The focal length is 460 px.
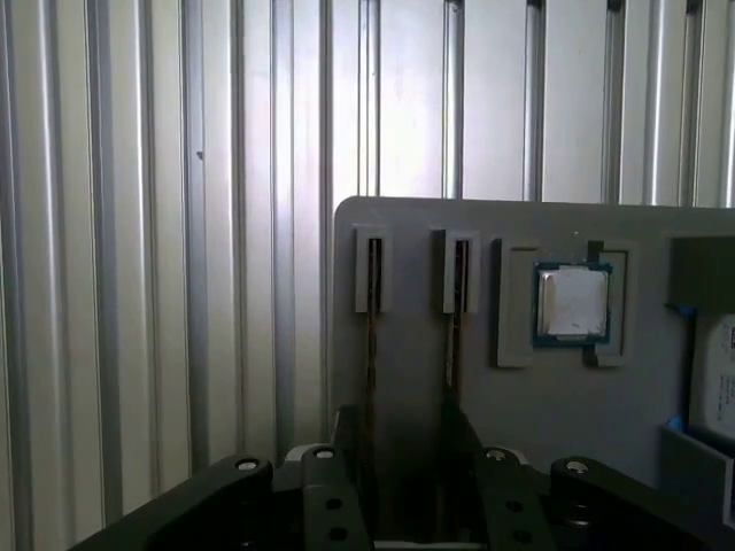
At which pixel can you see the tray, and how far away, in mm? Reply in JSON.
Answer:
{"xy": [414, 230], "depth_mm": 202}

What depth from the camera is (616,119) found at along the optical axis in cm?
21.7

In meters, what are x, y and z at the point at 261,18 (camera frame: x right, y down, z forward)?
(-0.048, -0.118, 0.202)

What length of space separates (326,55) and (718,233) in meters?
0.203

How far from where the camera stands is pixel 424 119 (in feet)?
0.689

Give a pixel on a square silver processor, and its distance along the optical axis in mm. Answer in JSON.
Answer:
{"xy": [573, 303], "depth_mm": 200}

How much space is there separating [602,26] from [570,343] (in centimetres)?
15.1

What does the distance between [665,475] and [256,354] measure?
8.00 inches

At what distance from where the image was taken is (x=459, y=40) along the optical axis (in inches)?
8.24

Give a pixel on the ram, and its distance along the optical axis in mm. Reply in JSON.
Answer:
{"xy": [373, 311], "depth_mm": 188}

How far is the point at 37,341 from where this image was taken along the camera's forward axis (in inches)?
8.00

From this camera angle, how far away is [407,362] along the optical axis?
0.206m

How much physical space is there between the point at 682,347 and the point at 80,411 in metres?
0.286

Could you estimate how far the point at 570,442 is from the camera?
0.709ft

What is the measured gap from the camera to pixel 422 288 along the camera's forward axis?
0.667 ft

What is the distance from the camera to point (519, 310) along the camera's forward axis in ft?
0.657

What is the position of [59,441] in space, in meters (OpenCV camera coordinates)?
(-0.142, 0.074, 0.207)
